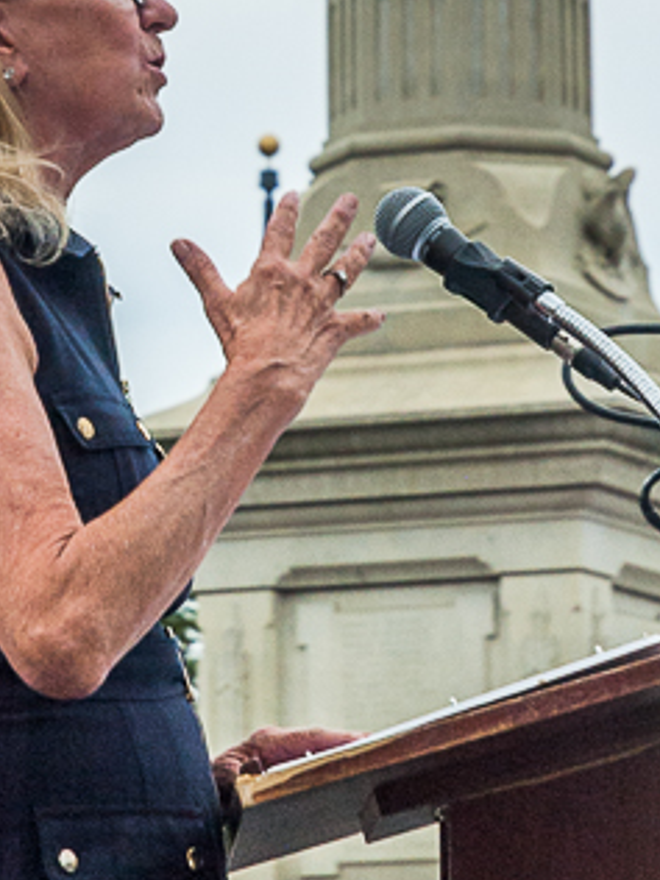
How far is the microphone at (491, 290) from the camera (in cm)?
637.1
